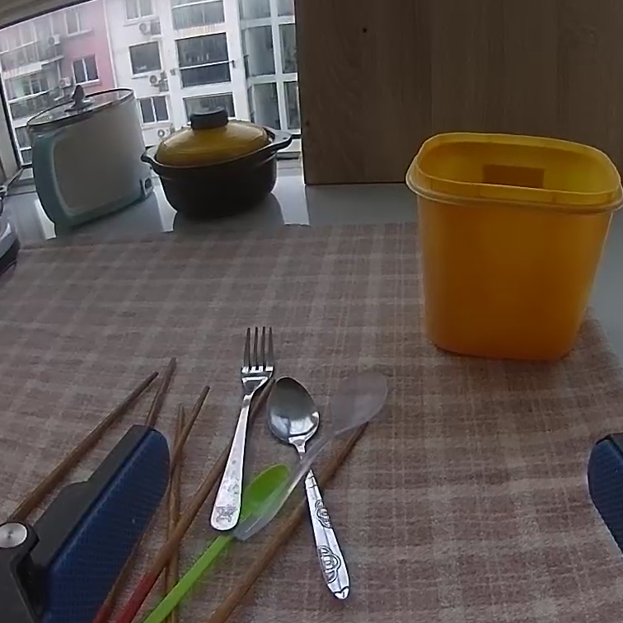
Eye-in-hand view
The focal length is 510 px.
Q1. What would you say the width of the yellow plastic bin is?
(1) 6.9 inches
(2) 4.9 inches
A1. (2) 4.9 inches

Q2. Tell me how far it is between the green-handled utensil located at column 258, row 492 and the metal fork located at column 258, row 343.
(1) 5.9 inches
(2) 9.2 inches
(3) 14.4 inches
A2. (1) 5.9 inches

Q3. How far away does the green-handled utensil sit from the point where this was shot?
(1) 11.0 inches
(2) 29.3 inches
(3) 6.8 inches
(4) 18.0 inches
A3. (1) 11.0 inches

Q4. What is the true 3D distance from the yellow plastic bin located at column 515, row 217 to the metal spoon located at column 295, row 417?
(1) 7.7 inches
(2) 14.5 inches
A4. (1) 7.7 inches

